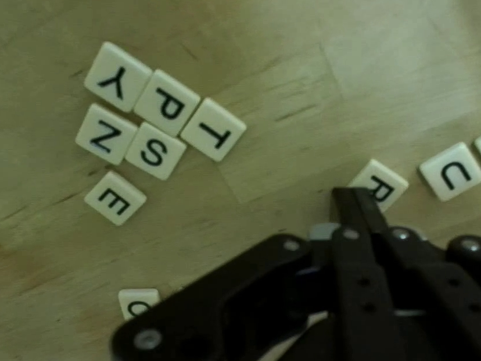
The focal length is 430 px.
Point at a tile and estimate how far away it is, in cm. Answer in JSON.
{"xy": [452, 172], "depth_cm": 16.5}
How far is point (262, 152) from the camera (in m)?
0.167
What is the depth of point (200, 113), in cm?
15.6
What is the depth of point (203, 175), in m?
0.173
